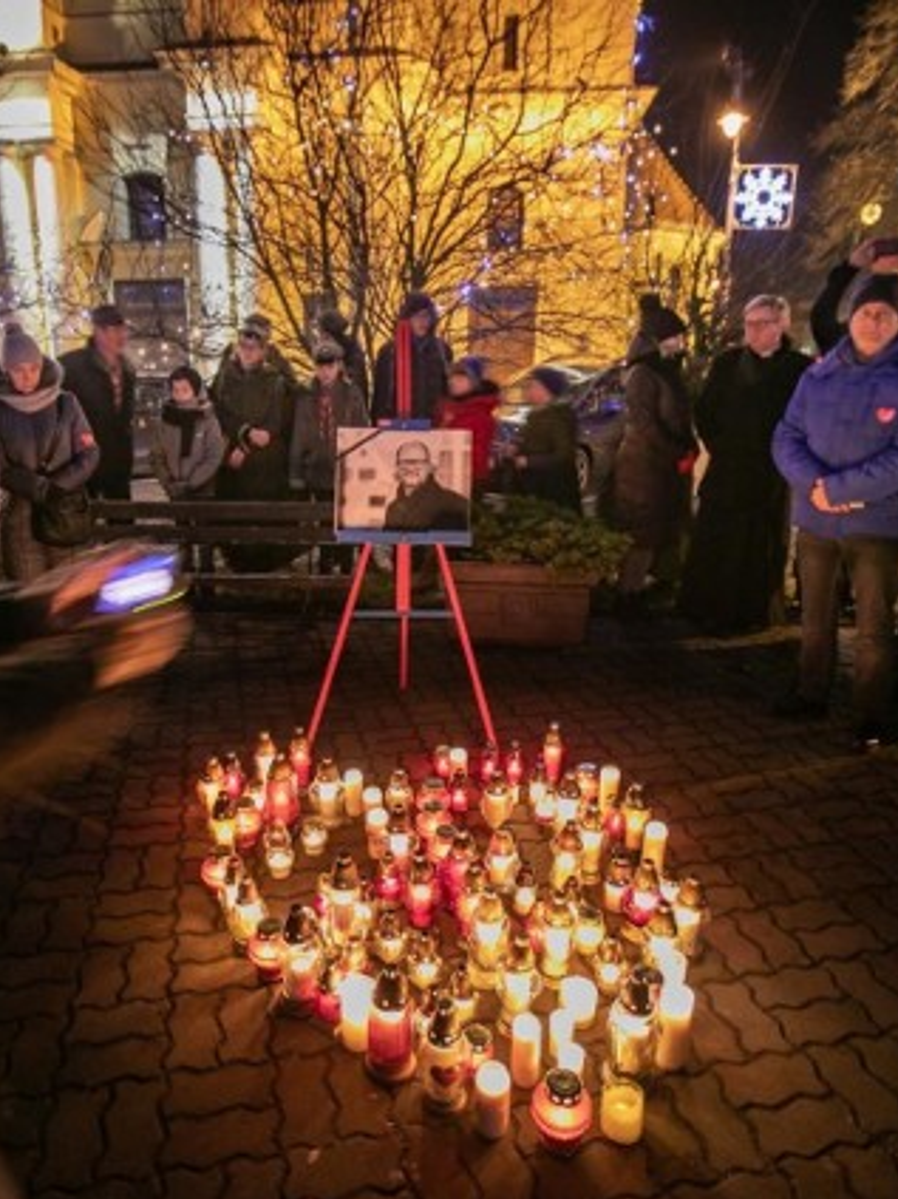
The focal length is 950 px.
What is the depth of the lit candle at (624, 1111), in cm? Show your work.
Endpoints: (621, 1076), (621, 1145)
Actual size: about 20.3 cm
Size in the image = 1145 - 1076 = 69 px
Depth = focal length * actual size / size in the image = 950 * 20.3 / 69 = 279.5 cm
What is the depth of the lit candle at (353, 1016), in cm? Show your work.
Endpoints: (360, 970), (348, 1050)
Actual size: about 26.8 cm
Size in the image = sqrt((360 - 348)^2 + (1050 - 970)^2) = 81 px
Depth = focal length * actual size / size in the image = 950 * 26.8 / 81 = 314.3 cm
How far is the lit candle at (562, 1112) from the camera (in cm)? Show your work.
Endpoints: (562, 1067), (562, 1148)
Actual size: about 22.9 cm
Size in the image = 1148 - 1067 = 81 px
Depth = focal length * actual size / size in the image = 950 * 22.9 / 81 = 268.6 cm
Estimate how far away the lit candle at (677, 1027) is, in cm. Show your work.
Endpoints: (678, 982), (668, 1072)
Actual size: about 28.9 cm
Size in the image = sqrt((678 - 668)^2 + (1072 - 982)^2) = 91 px
Depth = focal length * actual size / size in the image = 950 * 28.9 / 91 = 301.7 cm
